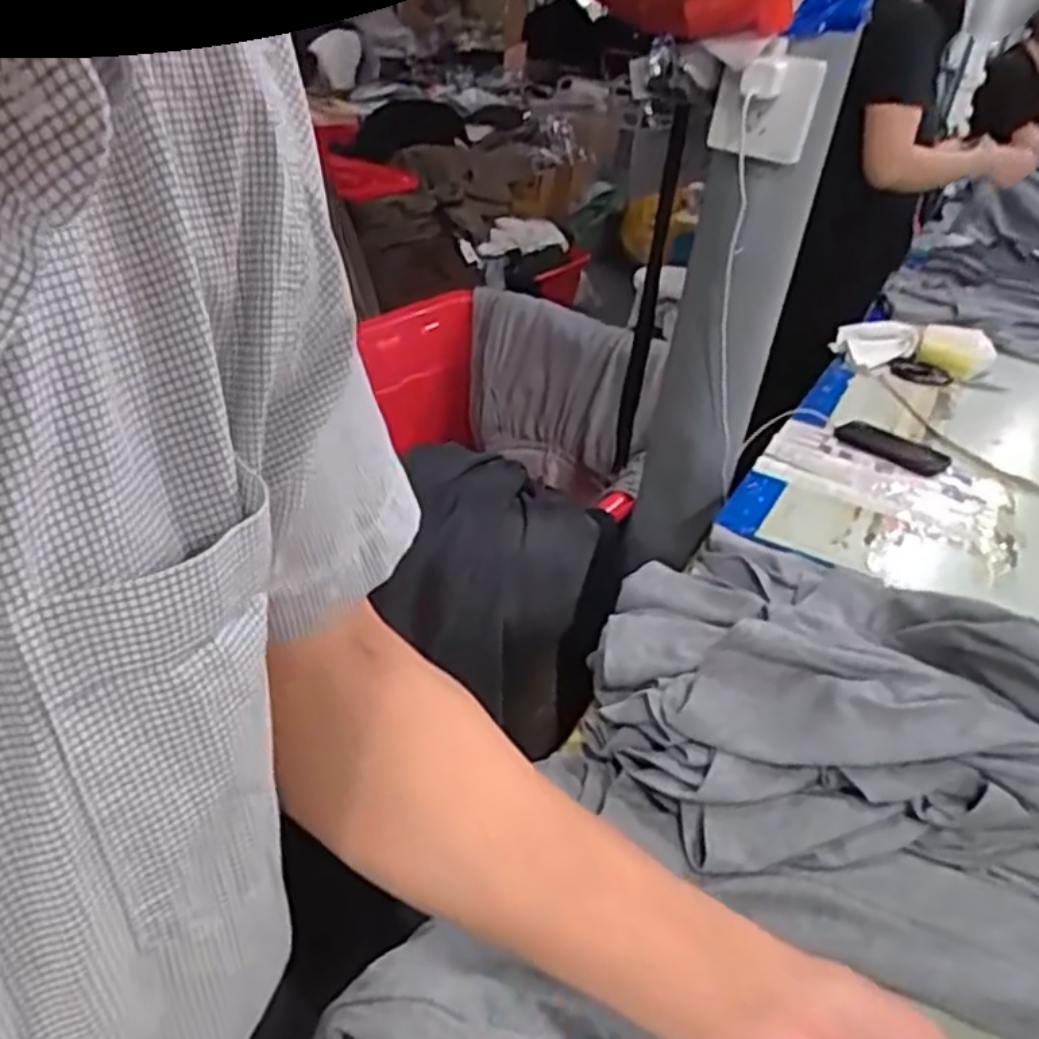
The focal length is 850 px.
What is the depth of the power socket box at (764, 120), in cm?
79.9
